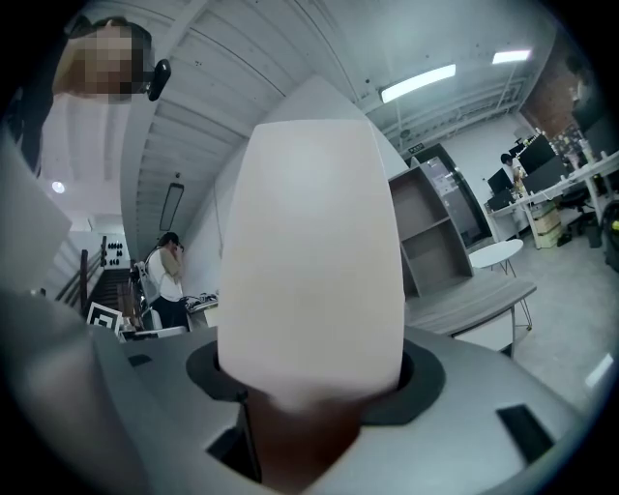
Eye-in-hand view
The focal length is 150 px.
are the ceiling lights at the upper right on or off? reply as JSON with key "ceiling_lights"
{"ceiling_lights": "on"}

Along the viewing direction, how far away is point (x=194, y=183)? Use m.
1.79

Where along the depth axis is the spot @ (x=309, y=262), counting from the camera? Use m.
0.06

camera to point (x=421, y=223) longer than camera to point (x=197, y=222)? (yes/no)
no

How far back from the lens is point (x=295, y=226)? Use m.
0.07

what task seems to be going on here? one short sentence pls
The gripper is holding or sitting right up against a large, plain pale object in an office-like room.

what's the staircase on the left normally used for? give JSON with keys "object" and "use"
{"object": "staircase", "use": "walking up or down between floors"}

